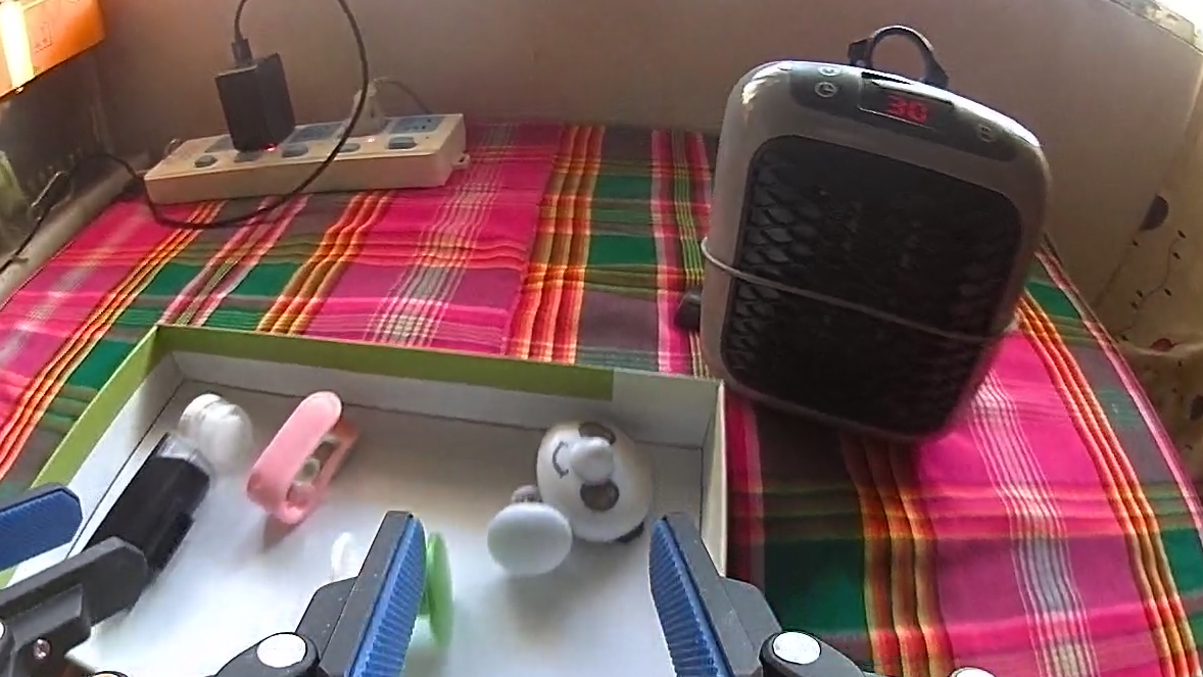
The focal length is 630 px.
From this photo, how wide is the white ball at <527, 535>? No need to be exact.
1 inch.

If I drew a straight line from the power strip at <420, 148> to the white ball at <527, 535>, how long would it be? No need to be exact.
11 inches.

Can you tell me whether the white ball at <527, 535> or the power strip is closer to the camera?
The white ball.

